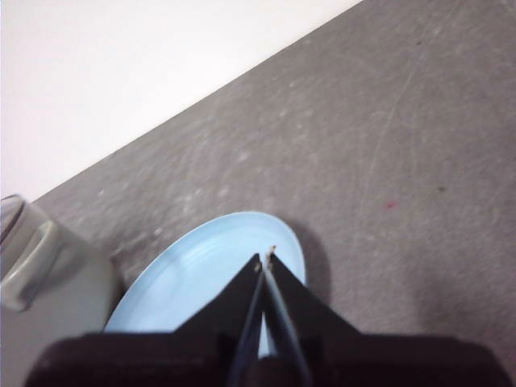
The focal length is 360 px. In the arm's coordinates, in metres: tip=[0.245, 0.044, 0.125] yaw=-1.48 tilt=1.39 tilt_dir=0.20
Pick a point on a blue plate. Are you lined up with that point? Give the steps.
Blue plate: at (190, 282)
Spot straight below the gripper: below the picture
Offset right in the picture ≈ -0.142 m
Offset up in the picture ≈ 0.145 m
Picture right, in the arm's axes = (cos(yaw), sin(yaw)) = (cos(-1.48), sin(-1.48)) = (0.091, -0.996)
Picture up, in the arm's axes = (-sin(yaw), cos(yaw)) = (0.996, 0.091)
Move = offset right × picture right + offset up × picture up = -0.142 × (0.091, -0.996) + 0.145 × (0.996, 0.091) = (0.131, 0.155) m
Goal = tip + move = (0.245, 0.044) + (0.131, 0.155) = (0.376, 0.199) m
Length of the move = √(0.131² + 0.155²) = 0.203 m
Lined up (within 0.02 m)? 0.203 ≥ 0.02, so no
